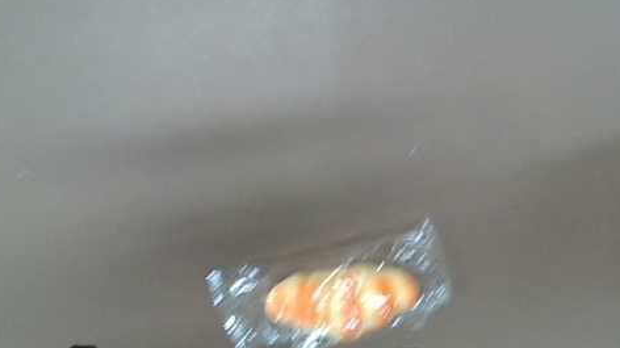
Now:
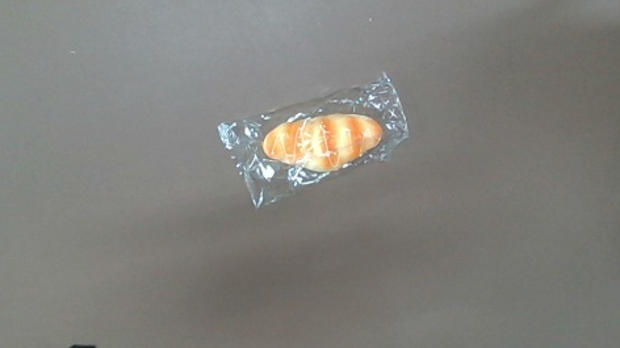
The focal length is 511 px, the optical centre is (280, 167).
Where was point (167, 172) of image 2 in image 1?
[143, 330]
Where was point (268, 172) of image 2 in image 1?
[270, 338]
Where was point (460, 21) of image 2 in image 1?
[520, 160]
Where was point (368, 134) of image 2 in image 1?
[401, 299]
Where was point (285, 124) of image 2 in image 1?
[298, 278]
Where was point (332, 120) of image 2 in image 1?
[359, 280]
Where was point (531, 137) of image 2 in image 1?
[592, 295]
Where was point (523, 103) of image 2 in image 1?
[586, 256]
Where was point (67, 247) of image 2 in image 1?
out of view
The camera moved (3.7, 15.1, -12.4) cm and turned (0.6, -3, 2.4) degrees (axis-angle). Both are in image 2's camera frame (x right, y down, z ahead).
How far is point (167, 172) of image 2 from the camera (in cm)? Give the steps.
In image 1: (143, 330)
Lens distortion: small
Corrected for the turn = (143, 330) rotated by (-0.6, 3, -2.4) degrees = (178, 339)
Shift in y = 339 - 172 = 167 px
Pixels from centre = 339 - 167 = 172 px
Depth = (focal length * move down - pixels from centre * move ahead) / shift = (511 * 15.1 - 172 * (-12.4)) / 167 = (7716.1 - (-2132.8)) / 167 = 9848.9 / 167 = 59.0 cm
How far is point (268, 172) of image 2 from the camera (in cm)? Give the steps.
In image 1: (270, 338)
Lens distortion: small
Corrected for the turn = (270, 338) rotated by (-0.6, 3, -2.4) degrees = (304, 344)
Shift in y = 344 - 172 = 172 px
Pixels from centre = 344 - 167 = 177 px
Depth = (focal length * move down - pixels from centre * move ahead) / shift = (511 * 15.1 - 177 * (-12.4)) / 172 = (7716.1 - (-2194.8)) / 172 = 9910.9 / 172 = 57.6 cm
